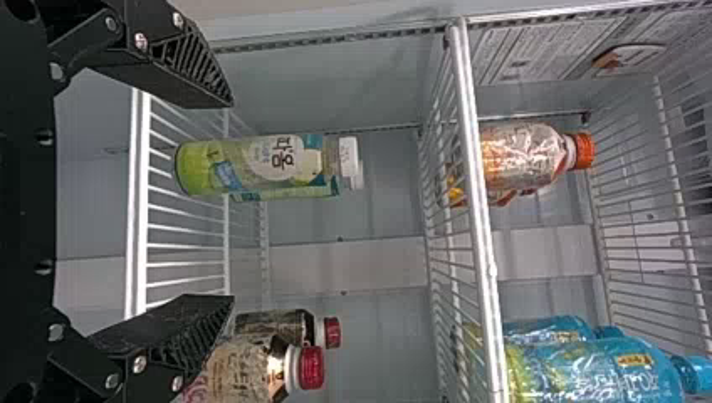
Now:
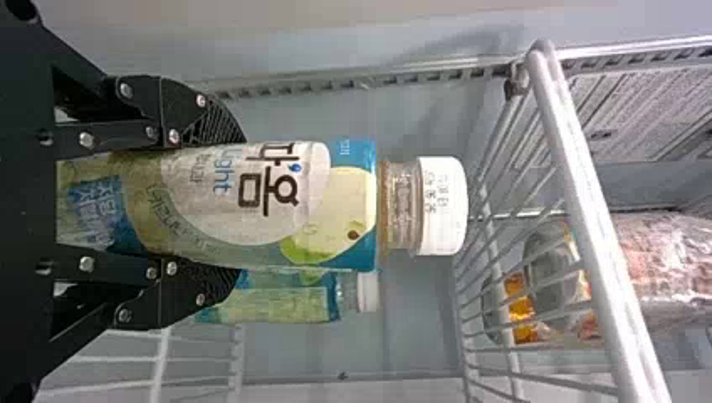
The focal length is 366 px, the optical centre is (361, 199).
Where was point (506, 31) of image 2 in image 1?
[440, 5]
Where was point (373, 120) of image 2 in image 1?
[358, 58]
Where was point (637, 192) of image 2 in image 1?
[557, 101]
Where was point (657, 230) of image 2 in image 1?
[518, 133]
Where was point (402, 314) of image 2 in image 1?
[382, 196]
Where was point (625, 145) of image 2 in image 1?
[537, 70]
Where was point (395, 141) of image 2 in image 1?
[373, 71]
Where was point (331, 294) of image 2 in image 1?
[333, 178]
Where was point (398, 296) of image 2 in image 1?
[380, 183]
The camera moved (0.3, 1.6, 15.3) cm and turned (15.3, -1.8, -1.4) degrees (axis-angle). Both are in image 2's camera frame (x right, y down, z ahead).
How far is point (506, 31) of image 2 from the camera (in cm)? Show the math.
In image 1: (440, 5)
Lens distortion: small
Corrected for the turn = (440, 5) rotated by (-15.3, 1.8, 1.4) degrees = (447, 118)
Parallax in y = 118 - 31 = 87 px
Pixels from centre = 118 - 199 = -81 px
Depth = (focal length * move down - pixels from centre * move ahead) / parallax = (366 * 1.6 - (-81) * 15.3) / 87 = (585.6 - (-1239.3)) / 87 = 1824.9 / 87 = 21.0 cm
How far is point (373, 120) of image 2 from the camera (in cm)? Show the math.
In image 1: (358, 58)
Lens distortion: small
Corrected for the turn = (358, 58) rotated by (-15.3, 1.8, 1.4) degrees = (371, 162)
Parallax in y = 162 - 120 = 42 px
Pixels from centre = 162 - 199 = -37 px
Depth = (focal length * move down - pixels from centre * move ahead) / parallax = (366 * 1.6 - (-37) * 15.3) / 42 = (585.6 - (-566.1)) / 42 = 1151.7 / 42 = 27.4 cm
